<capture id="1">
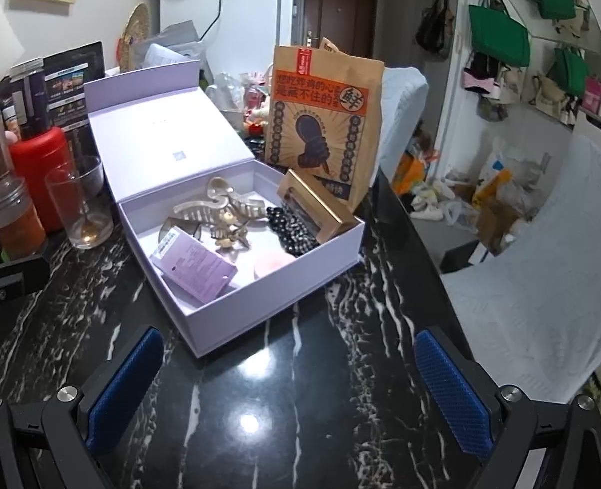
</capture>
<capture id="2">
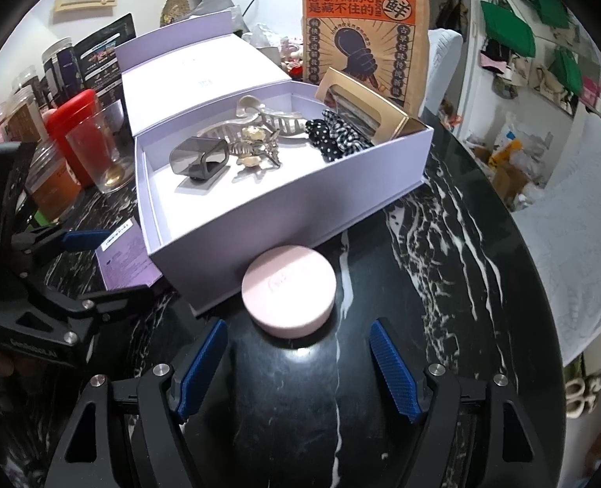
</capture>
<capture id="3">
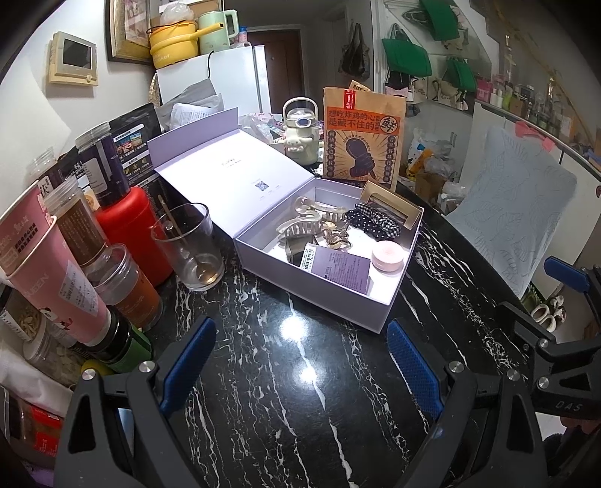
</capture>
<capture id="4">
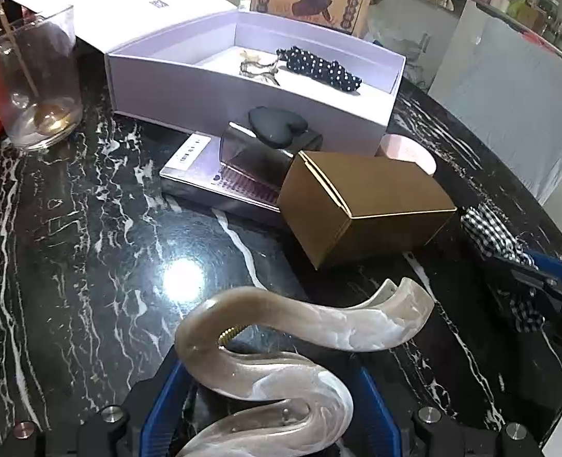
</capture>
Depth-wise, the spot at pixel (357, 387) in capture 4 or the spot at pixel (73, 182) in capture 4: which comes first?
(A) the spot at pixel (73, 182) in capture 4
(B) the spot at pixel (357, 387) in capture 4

(B)

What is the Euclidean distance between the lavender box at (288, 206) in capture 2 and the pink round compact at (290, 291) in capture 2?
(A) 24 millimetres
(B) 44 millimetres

(B)

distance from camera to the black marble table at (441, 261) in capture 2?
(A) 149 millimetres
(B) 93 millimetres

(A)

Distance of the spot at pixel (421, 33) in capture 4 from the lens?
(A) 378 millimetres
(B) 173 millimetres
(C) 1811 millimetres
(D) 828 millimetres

(C)

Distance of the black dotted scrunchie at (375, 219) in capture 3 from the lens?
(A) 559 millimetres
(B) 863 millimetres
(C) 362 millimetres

(C)

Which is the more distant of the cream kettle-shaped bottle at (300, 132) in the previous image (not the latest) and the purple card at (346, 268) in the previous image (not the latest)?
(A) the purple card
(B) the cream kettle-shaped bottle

(B)

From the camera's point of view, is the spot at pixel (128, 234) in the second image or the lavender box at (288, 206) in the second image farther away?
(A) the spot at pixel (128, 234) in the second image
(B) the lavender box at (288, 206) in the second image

(A)

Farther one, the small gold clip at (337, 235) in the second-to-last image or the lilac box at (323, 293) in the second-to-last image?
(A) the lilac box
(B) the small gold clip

(B)

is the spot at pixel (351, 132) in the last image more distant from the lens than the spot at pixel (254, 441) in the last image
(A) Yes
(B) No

(A)

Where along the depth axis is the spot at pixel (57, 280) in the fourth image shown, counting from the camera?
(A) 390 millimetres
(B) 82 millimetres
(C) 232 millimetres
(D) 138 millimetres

(D)

